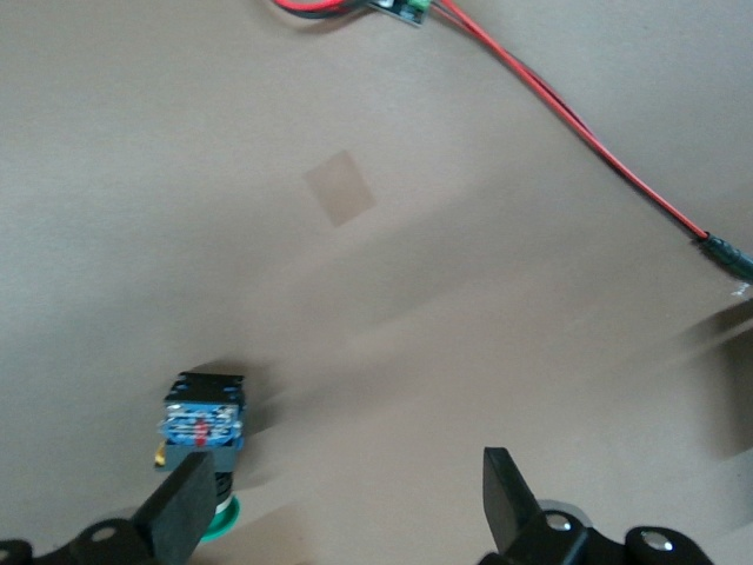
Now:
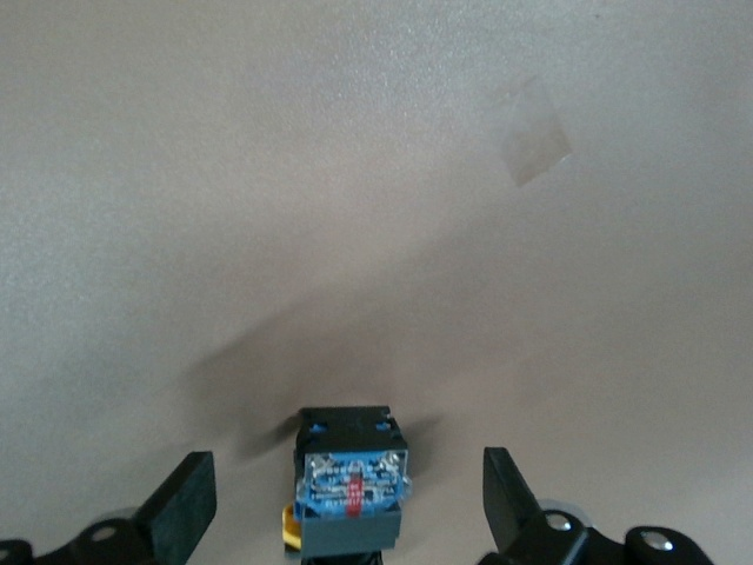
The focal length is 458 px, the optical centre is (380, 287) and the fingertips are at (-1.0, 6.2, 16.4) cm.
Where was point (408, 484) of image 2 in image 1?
[238, 428]
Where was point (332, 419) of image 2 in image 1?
[196, 381]
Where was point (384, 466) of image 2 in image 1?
[220, 415]
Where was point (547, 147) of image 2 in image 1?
[358, 200]
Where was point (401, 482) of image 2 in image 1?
[233, 426]
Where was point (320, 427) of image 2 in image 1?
[185, 385]
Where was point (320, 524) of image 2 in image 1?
[177, 450]
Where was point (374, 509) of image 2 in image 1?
[215, 443]
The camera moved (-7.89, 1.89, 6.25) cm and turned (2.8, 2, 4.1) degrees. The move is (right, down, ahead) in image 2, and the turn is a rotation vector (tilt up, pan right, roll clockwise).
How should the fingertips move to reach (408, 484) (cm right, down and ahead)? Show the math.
Match in image 1: (238, 428)
Lens distortion: small
Corrected for the turn = (238, 428) rotated by (-2.8, -2, -4.1) degrees = (229, 465)
Shift in x = 229 - 408 = -179 px
Pixels from centre = 229 - 380 = -151 px
Depth = (focal length * move right - pixels from centre * move ahead) / shift = (458 * (-7.89) - (-151) * 6.25) / (-179) = (-3613.62 - (-943.75)) / (-179) = -2669.87 / (-179) = 14.9 cm
Right of the camera = (x - centre x) * depth / focal length = (408 - 380) * 14.9 / 458 = 0.9 cm
Down from the camera = (y - centre y) * depth / focal length = (484 - 287) * 14.9 / 458 = 6.4 cm
Offset = (right, down, depth) - fingertips = (0.9, 6.4, 14.9) - (-1.0, 6.2, 16.4) = (1.9, 0.2, -1.5) cm
Between the fingers? yes
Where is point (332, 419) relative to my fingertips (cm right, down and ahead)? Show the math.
Match in image 1: (196, 381)
Lens distortion: small
Corrected for the turn = (196, 381) rotated by (-2.8, -2, -4.1) degrees = (183, 420)
Shift in x = 183 - 332 = -149 px
Pixels from centre = 183 - 380 = -197 px
Depth = (focal length * move right - pixels from centre * move ahead) / shift = (458 * (-7.89) - (-197) * 6.25) / (-149) = (-3613.62 - (-1231.25)) / (-149) = -2382.37 / (-149) = 16.0 cm
Right of the camera = (x - centre x) * depth / focal length = (332 - 380) * 16.0 / 458 = -1.7 cm
Down from the camera = (y - centre y) * depth / focal length = (419 - 287) * 16.0 / 458 = 4.6 cm
Offset = (right, down, depth) - fingertips = (-1.7, 4.6, 16.0) - (-1.0, 6.2, 16.4) = (-0.7, -1.6, -0.4) cm
Between the fingers? maybe
